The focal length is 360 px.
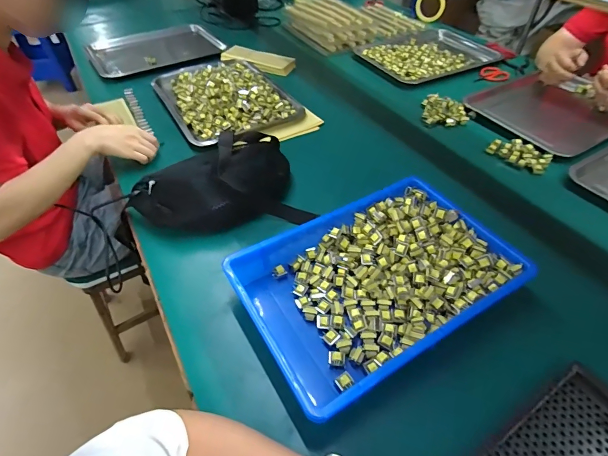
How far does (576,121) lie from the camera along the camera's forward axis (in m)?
0.836

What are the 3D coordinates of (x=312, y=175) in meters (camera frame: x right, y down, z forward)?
(0.023, -0.138, 0.954)

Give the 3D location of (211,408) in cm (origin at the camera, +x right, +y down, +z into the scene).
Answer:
(-11.1, 21.7, 43.4)

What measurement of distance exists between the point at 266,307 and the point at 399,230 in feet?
0.756

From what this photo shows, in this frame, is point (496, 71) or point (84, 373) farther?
point (84, 373)

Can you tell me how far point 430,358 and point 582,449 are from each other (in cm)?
17.2

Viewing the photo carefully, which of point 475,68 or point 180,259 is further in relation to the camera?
point 475,68

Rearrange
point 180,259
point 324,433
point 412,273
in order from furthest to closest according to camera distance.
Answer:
point 180,259
point 412,273
point 324,433

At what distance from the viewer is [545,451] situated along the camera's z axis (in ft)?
1.264

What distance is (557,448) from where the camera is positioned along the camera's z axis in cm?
38.9

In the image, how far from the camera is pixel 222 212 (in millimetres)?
600

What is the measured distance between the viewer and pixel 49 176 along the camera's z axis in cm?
63.9

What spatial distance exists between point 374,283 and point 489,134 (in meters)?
0.530

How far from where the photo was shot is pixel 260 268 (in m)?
0.536

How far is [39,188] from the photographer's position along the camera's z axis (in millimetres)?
632

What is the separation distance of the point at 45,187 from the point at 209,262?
1.115 ft

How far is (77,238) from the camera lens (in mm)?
846

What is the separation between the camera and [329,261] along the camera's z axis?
0.537m

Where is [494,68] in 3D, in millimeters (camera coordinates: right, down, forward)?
(552, -462, 1043)

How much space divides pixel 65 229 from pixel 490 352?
34.80 inches

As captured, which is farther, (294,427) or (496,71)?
(496,71)

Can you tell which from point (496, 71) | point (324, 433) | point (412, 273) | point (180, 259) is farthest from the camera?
point (496, 71)

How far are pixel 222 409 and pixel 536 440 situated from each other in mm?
355
